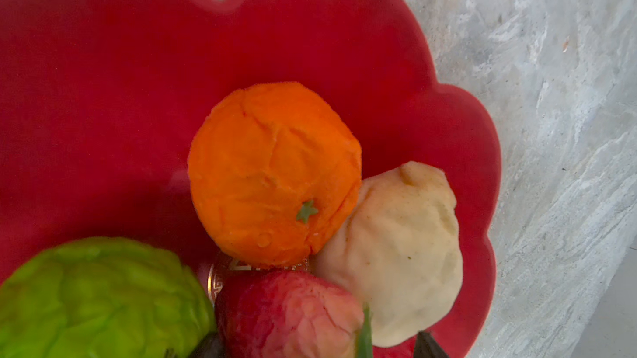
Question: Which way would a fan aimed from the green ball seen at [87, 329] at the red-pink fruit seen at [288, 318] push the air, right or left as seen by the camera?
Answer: right

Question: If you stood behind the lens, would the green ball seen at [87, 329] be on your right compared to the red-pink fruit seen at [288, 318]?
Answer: no

